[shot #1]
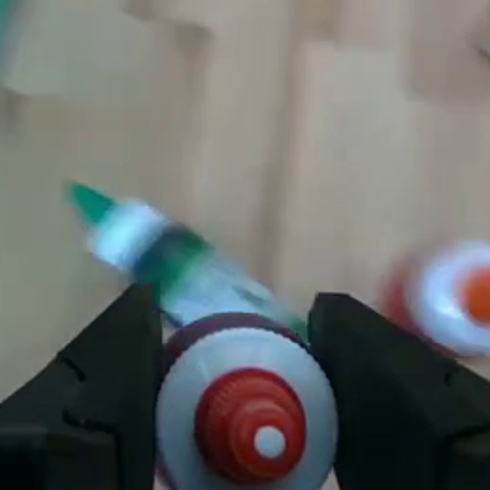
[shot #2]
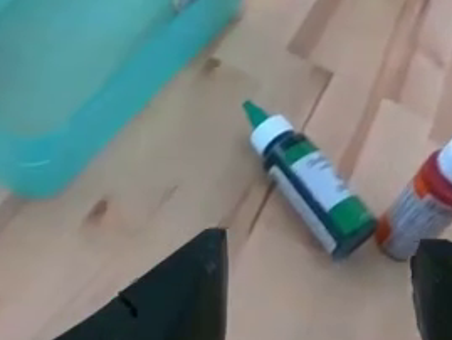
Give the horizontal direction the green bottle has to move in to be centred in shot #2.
Left
